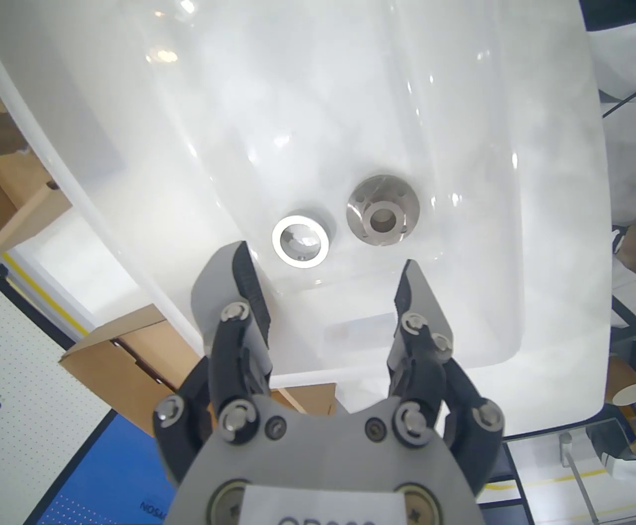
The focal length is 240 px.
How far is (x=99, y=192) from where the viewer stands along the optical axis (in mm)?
129

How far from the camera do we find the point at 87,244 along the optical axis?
26.4cm

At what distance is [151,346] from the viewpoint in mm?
347

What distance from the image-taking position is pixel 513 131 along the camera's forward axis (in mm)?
150

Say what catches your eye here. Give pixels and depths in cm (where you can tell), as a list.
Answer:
- flanged hub (381,217): 17.0 cm
- plain ring (300,240)
- clear plastic tray (447,125)

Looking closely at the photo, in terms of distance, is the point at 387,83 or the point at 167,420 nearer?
the point at 167,420

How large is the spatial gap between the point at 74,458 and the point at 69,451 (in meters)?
0.038

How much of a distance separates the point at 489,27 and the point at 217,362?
0.225 metres

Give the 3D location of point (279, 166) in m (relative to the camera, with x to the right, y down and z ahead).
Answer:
(-0.027, -0.077, 0.187)

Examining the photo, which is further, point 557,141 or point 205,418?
point 557,141

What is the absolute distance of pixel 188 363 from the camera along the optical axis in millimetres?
355

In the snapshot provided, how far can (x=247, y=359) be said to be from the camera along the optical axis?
0.271ft

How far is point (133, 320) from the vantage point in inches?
11.66

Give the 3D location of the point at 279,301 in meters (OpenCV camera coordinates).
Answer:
(-0.036, 0.039, 0.250)

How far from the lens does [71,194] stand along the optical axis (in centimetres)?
11.9

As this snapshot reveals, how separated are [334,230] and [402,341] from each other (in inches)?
5.27

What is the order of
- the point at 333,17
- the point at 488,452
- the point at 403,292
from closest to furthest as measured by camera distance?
the point at 488,452, the point at 403,292, the point at 333,17

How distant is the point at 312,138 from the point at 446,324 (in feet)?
0.495
